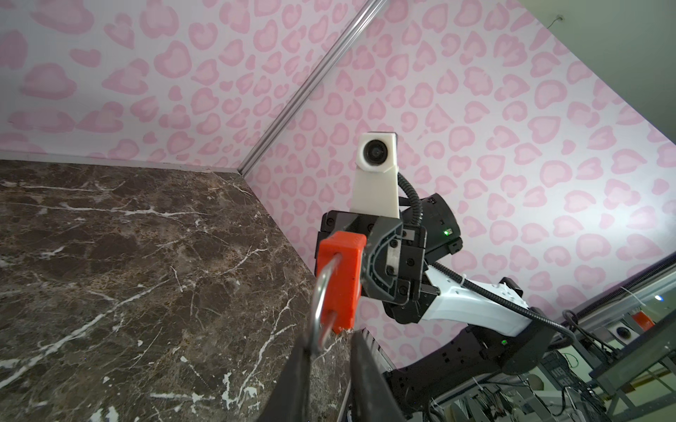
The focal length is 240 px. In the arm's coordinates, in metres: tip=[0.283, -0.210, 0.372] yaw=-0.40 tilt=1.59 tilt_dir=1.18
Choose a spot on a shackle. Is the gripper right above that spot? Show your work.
Shackle: at (319, 302)
Going straight down, the gripper lands at: (326, 347)
Offset right in the image ≈ -0.012 m
Offset up in the image ≈ 0.008 m
Image right, in the arm's axes = (cos(yaw), sin(yaw)) = (cos(-0.40), sin(-0.40)) = (0.921, -0.389)
Image up, in the arm's axes = (-sin(yaw), cos(yaw)) = (0.389, 0.921)
Move = offset right · image right + offset up · image up = -0.012 · (0.921, -0.389) + 0.008 · (0.389, 0.921) = (-0.008, 0.012) m
Goal = tip + move = (0.283, -0.210) + (-0.008, 0.012) = (0.275, -0.198) m
Length of the move = √((-0.008)² + 0.012²) = 0.014 m
Lined up (within 0.02 m)? 0.014 < 0.02, so yes
